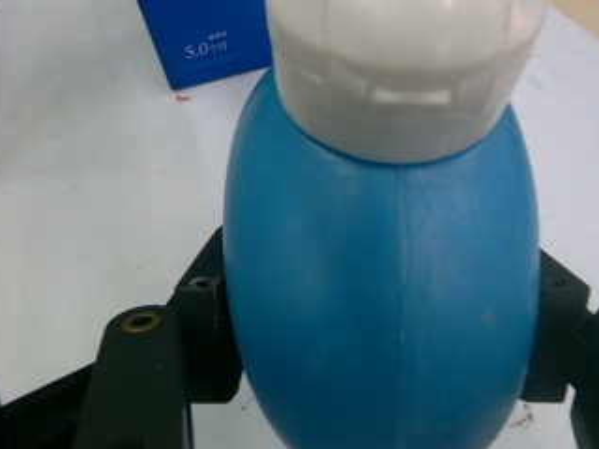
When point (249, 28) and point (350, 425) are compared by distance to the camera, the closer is point (350, 425).
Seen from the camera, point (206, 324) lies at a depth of 7.5 centimetres.
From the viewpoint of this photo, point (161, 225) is 25.7 centimetres away.
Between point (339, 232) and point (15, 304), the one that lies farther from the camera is point (15, 304).
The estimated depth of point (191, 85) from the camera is 32.4 centimetres.
